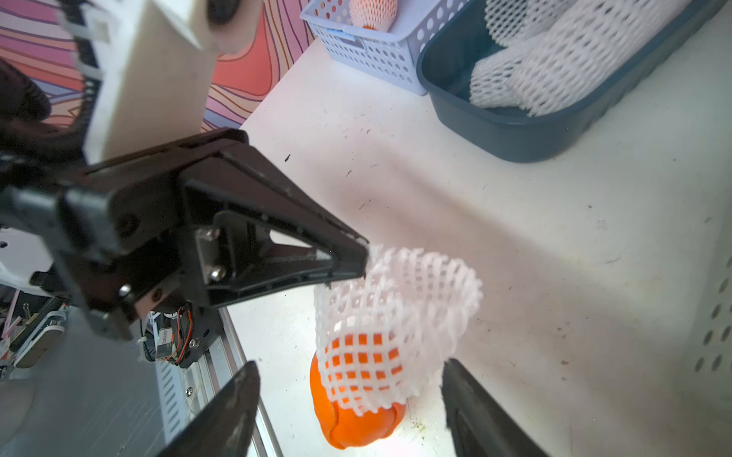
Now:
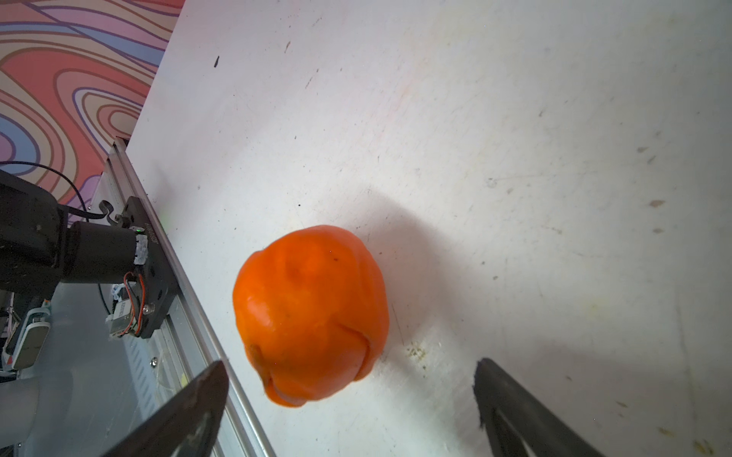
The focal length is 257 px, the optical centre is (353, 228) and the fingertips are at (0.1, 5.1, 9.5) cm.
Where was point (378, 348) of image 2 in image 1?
[400, 417]
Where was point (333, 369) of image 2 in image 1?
[377, 427]
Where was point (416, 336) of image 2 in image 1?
[420, 414]
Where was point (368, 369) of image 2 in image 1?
[391, 431]
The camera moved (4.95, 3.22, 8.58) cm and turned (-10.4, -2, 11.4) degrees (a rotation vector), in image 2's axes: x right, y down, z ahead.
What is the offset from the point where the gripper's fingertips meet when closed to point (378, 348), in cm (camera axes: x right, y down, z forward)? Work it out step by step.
Same point in image 1: (400, 417)
Lens distortion: small
Corrected for the turn = (400, 417) rotated by (10.4, 2, -11.4) degrees = (433, 342)
Shift in x = 433 - 378 = 55 px
Pixels from centre = 433 - 353 = 80 px
Depth = (focal length × move right - pixels from centre × move ahead) / shift = (257 × 4.95 - 80 × 8.58) / 55 = (1272.15 - 686.4) / 55 = 585.75 / 55 = 10.7 cm
Right of the camera ≈ 1.0 cm
Down from the camera ≈ 4.7 cm
Offset = (right, down, depth) - fingertips = (1.0, 4.7, 10.7) - (0.1, 5.1, 9.5) = (0.9, -0.4, 1.2) cm
Would closing now pinch that exact spot? maybe
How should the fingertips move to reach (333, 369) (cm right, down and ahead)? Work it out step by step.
Same point in image 1: (377, 427)
Lens distortion: small
Corrected for the turn = (377, 427) rotated by (10.4, 2, -11.4) degrees = (414, 354)
Shift in x = 414 - 333 = 81 px
Pixels from centre = 414 - 353 = 61 px
Depth = (focal length × move right - pixels from centre × move ahead) / shift = (257 × 4.95 - 61 × 8.58) / 81 = (1272.15 - 523.38) / 81 = 748.77 / 81 = 9.2 cm
Right of the camera ≈ -0.7 cm
Down from the camera ≈ 4.8 cm
Offset = (right, down, depth) - fingertips = (-0.7, 4.8, 9.2) - (0.1, 5.1, 9.5) = (-0.8, -0.3, -0.3) cm
Would closing now pinch that exact spot? yes
